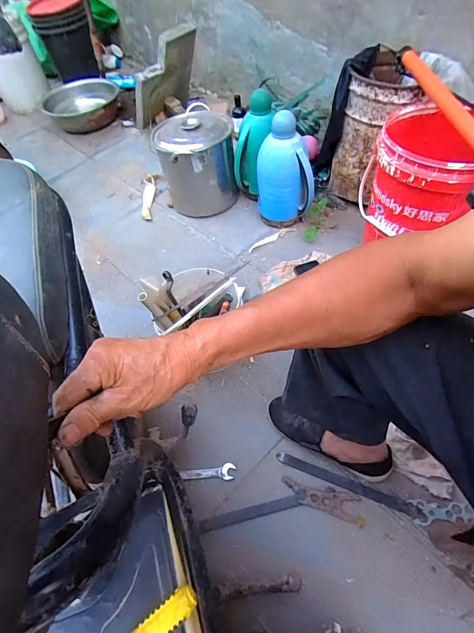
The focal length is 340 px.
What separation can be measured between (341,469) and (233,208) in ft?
3.151

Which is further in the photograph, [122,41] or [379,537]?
[122,41]

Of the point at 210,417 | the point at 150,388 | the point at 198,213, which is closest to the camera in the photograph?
the point at 150,388

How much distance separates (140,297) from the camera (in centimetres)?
69.5

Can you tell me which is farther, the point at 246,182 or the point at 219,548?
the point at 246,182

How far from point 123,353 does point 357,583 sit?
2.133ft

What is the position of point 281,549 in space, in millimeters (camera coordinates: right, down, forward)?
(85, 449, 655)

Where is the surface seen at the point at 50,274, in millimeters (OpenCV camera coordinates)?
(-220, -50, 401)

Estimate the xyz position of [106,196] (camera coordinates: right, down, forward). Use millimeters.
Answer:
(-554, -509, 1441)

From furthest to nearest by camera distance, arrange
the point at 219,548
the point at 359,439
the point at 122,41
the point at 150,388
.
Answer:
the point at 122,41 → the point at 219,548 → the point at 359,439 → the point at 150,388

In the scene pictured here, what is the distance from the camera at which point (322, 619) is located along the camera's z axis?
0.595 m

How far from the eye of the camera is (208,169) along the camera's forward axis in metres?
1.134

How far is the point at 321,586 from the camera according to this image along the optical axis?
2.030 feet

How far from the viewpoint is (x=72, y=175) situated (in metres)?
1.509

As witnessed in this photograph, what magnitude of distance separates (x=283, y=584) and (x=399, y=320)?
57.9 centimetres

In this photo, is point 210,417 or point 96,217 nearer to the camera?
point 210,417

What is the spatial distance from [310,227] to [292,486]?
2.716 feet

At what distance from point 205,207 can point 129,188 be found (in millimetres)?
403

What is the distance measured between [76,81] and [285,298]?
1950 mm

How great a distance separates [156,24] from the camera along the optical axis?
5.859 feet

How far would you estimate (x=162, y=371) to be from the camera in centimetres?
27.0

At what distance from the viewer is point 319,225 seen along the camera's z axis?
1.200m

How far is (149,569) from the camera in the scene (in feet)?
1.372
